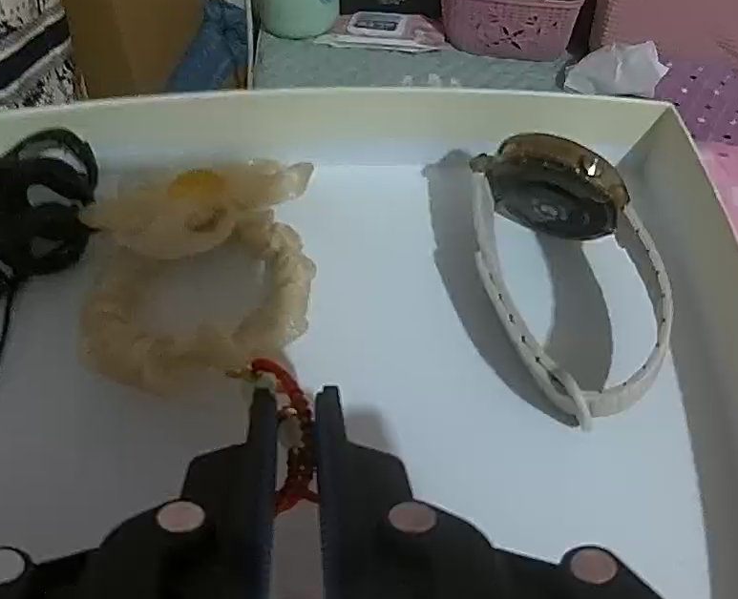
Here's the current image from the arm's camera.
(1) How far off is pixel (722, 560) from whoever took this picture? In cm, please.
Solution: 12.8 cm
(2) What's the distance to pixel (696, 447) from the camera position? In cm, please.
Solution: 14.6 cm
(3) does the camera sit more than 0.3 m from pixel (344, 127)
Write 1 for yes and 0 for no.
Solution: 0
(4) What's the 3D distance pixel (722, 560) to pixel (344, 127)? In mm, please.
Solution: 172 mm
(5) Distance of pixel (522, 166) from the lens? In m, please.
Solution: 0.156 m
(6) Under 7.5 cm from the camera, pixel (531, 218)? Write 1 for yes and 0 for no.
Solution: 0
